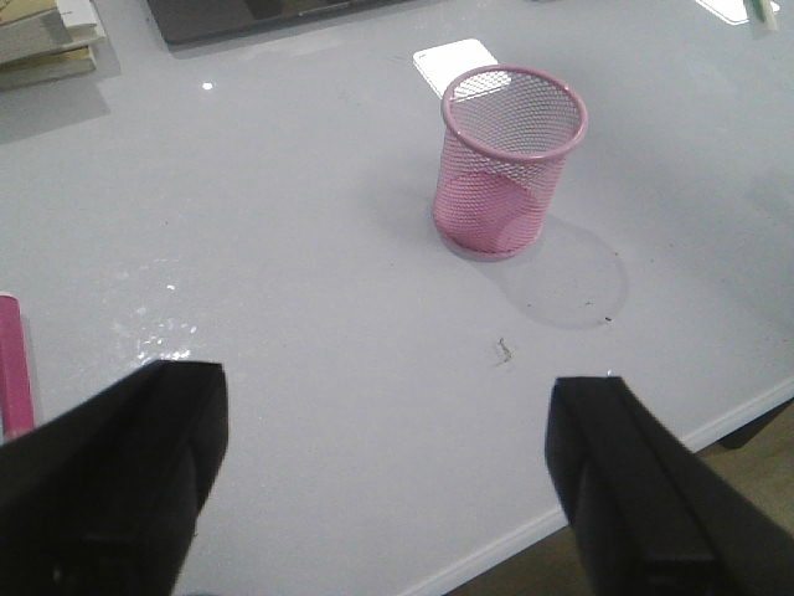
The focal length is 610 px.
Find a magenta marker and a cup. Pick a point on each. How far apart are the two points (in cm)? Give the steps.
Magenta marker: at (14, 379), depth ~ 35.2 cm
Cup: at (509, 163), depth ~ 35.4 cm
Difference in the image plane ~ 31.1 cm
Depth difference = 35.4 - 35.2 = 0.2 cm
Distance = sqrt(difference in the image plane**2 + depth difference**2) = sqrt(31.1**2 + 0.2**2) = 31.1 cm
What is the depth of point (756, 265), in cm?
43.9
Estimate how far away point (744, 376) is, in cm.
38.6
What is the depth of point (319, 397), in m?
0.365
